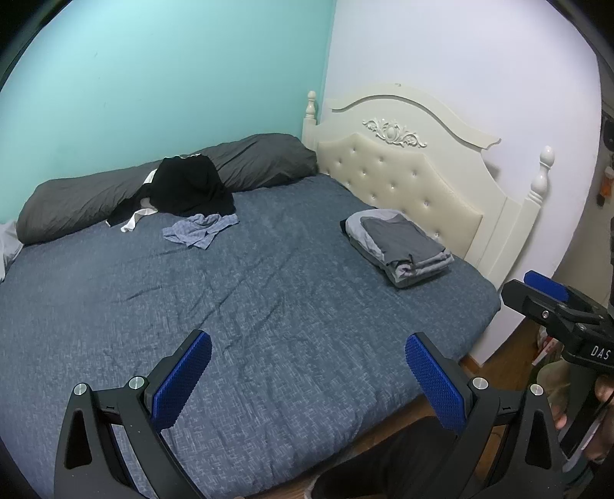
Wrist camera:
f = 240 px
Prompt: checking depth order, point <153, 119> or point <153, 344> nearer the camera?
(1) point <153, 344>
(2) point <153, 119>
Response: 1

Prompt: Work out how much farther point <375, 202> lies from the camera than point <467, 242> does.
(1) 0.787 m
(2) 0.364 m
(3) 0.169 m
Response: 2

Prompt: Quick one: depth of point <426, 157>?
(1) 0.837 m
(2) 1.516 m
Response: 1

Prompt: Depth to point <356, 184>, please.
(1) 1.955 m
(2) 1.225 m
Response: 2

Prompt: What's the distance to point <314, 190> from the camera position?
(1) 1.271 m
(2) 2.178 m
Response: 1

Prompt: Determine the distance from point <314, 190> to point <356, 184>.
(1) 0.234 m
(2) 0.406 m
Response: 1

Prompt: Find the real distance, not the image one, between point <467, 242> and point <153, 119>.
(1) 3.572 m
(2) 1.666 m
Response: 2

